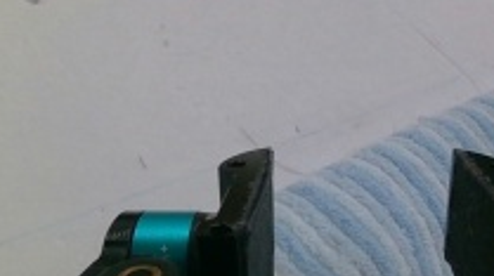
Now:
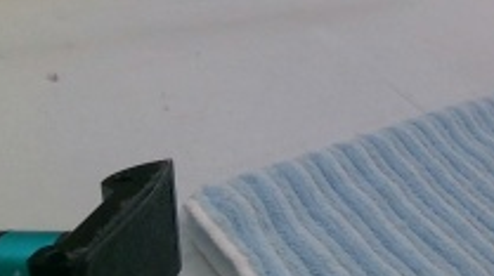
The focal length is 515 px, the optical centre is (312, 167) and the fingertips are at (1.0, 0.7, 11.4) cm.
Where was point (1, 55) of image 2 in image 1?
out of view
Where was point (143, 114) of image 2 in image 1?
[140, 49]
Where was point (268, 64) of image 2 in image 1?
out of view
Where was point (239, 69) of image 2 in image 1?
[250, 2]
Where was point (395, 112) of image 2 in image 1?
[424, 61]
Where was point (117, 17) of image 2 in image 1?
out of view
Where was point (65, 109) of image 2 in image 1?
[47, 38]
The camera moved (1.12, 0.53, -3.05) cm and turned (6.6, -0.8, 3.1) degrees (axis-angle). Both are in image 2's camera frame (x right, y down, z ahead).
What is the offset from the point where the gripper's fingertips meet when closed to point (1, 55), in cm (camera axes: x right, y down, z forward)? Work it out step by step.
Same point in image 1: out of view, so can't triangulate
Depth by eye ≈ 26.2 cm
Right of the camera ≈ -16.0 cm
Down from the camera ≈ -5.8 cm
Offset = (right, down, depth) - fingertips = (-16.0, -5.8, 26.2) - (1.0, 0.7, 11.4) = (-17.0, -6.5, 14.8) cm
Is that point where the fingertips would close? no
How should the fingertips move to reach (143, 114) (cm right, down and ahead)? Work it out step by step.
Same point in image 1: (140, 49)
Lens distortion: small
Without the rotation = (140, 49) rotated by (-6.6, 0.8, -3.1) degrees = (147, 119)
Disparity in y = 119 - 114 = 5 px, too small to triangulate
Depth by eye ≈ 25.5 cm
Right of the camera = (x - centre x) · depth / focal length = (143 - 312) · 25.5 / 515 = -8.4 cm
Down from the camera = (y - centre y) · depth / focal length = (114 - 167) · 25.5 / 515 = -2.6 cm
Offset = (right, down, depth) - fingertips = (-8.4, -2.6, 25.5) - (1.0, 0.7, 11.4) = (-9.4, -3.3, 14.1) cm
Is that point where the fingertips would close? no
